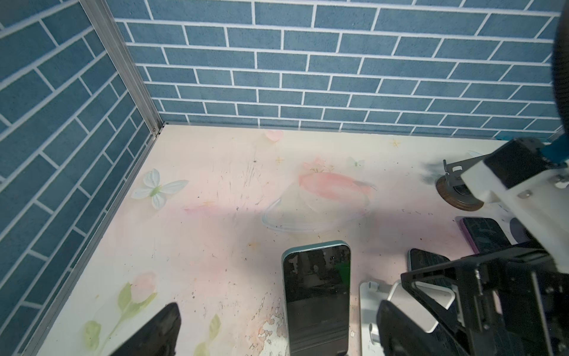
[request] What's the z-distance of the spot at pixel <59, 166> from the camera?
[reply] 361mm.
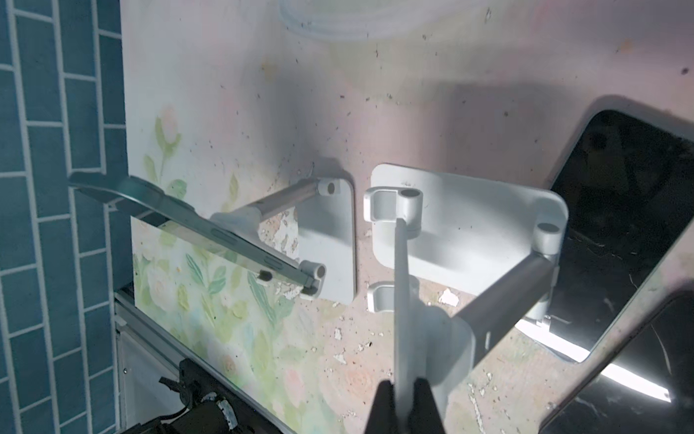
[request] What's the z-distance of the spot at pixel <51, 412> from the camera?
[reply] 635mm.
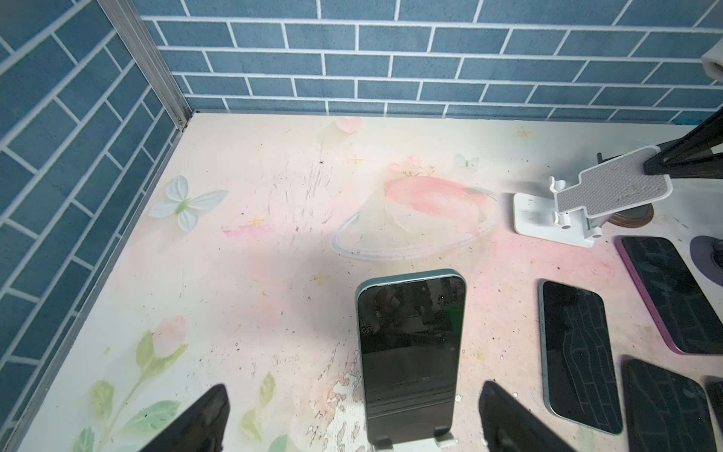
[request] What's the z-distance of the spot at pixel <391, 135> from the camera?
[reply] 487mm.
